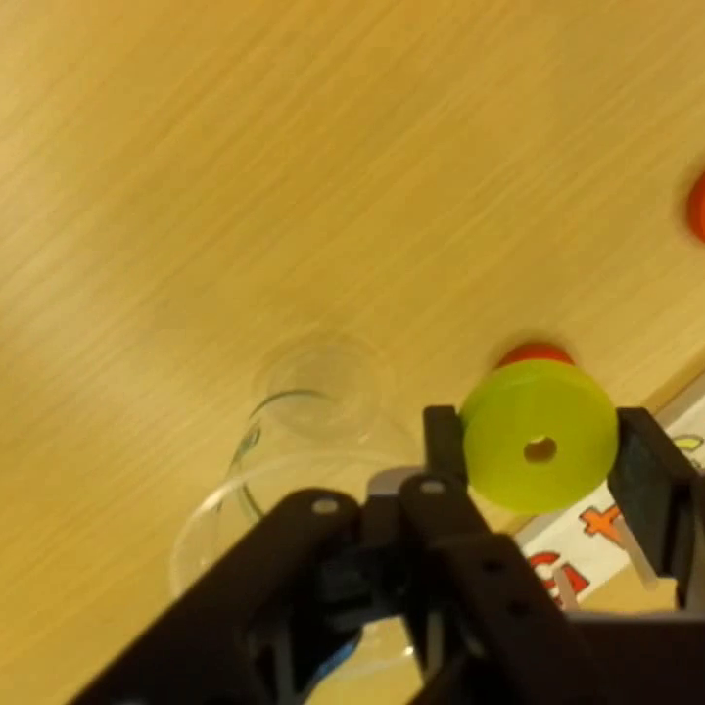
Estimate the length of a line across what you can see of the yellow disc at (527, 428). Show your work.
True size ≈ 3.6 cm
Edges: (480, 381), (591, 492)
Apparent size = √((591 - 480)² + (492 - 381)²) = 157 px
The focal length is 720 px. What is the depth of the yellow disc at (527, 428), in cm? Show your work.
Depth = focal length × true size / apparent size = 720 × 3.6 / 157 = 16.5 cm
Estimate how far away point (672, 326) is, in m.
0.317
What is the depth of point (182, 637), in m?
0.090
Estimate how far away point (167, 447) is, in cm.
31.8
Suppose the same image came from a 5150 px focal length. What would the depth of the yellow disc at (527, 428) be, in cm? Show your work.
Depth = focal length × true size / apparent size = 5150 × 3.6 / 157 = 118.1 cm
